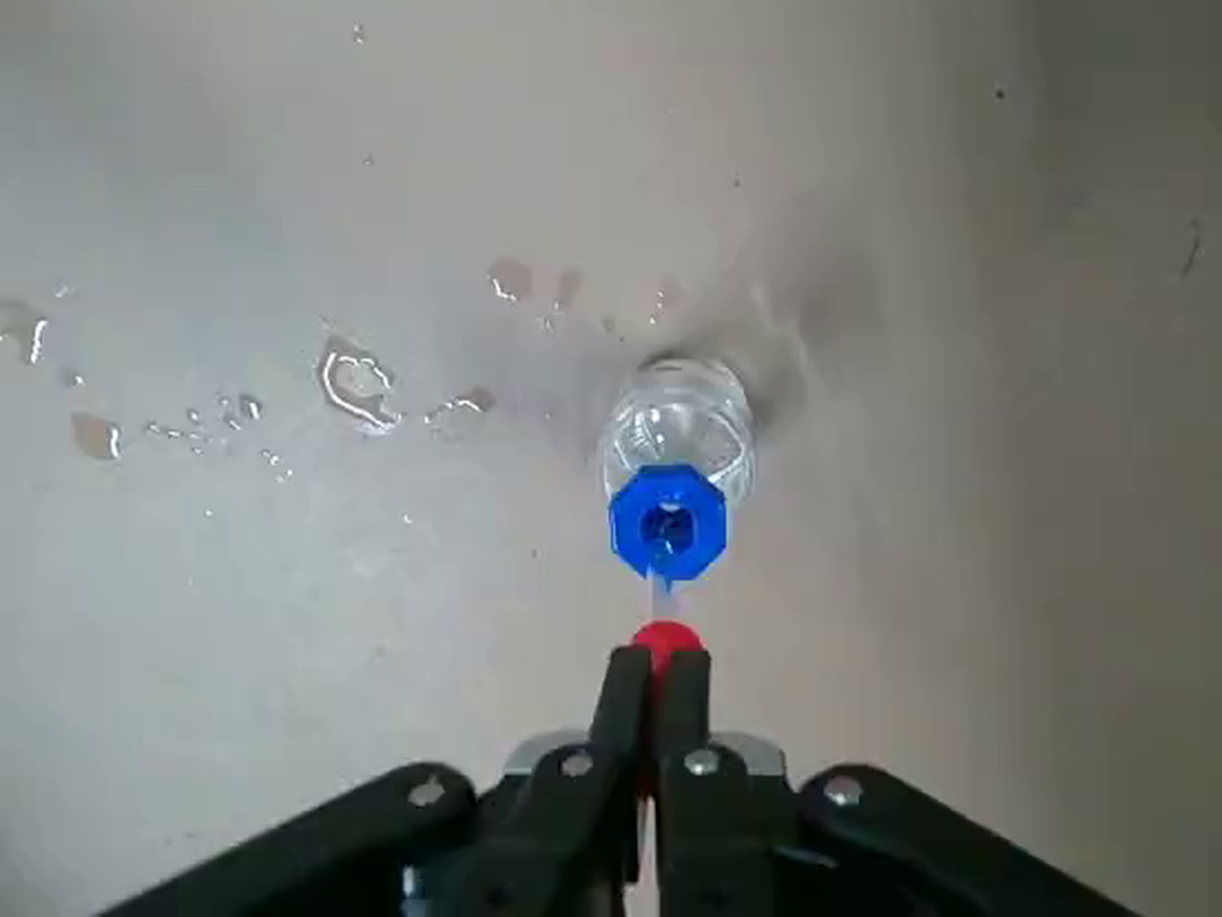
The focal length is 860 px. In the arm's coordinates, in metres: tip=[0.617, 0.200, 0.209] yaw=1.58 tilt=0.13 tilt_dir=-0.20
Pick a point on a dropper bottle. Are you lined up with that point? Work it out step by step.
Dropper bottle: pixel (682, 435)
Going straight down, the gripper lands at: (692, 492)
Offset right in the picture: about -0.005 m
Offset up in the picture: about 0.007 m
Picture right, in the arm's axes = (cos(yaw), sin(yaw)) = (cos(1.58), sin(1.58)) = (-0.009, 1.000)
Picture up, in the arm's axes = (-sin(yaw), cos(yaw)) = (-1.000, -0.009)
Move = offset right * picture right + offset up * picture up = -0.005 * (-0.009, 1.000) + 0.007 * (-1.000, -0.009) = (-0.007, -0.005) m
New position = tip + move = (0.617, 0.200) + (-0.007, -0.005) = (0.610, 0.195) m
Length of the move = sqrt((-0.007)^2 + (-0.005)^2) = 0.009 m
Lined up (within 0.02 m)? 0.009 < 0.02, so yes
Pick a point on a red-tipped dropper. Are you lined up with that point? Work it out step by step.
Red-tipped dropper: pixel (669, 639)
Going straight down, the gripper lands at: (692, 492)
Offset right in the picture: about 0.001 m
Offset up in the picture: about 0.012 m, after correcting for the viewing angle (in raw pixels, the point is below the landing spot)
Picture right, in the arm's axes = (cos(yaw), sin(yaw)) = (cos(1.58), sin(1.58)) = (-0.009, 1.000)
Picture up, in the arm's axes = (-sin(yaw), cos(yaw)) = (-1.000, -0.009)
Move = offset right * picture right + offset up * picture up = 0.001 * (-0.009, 1.000) + 0.012 * (-1.000, -0.009) = (-0.012, 0.001) m
New position = tip + move = (0.617, 0.200) + (-0.012, 0.001) = (0.605, 0.201) m
Length of the move = sqrt((-0.012)^2 + 0.001^2) = 0.012 m
Lined up (within 0.02 m)? 0.012 < 0.02, so yes
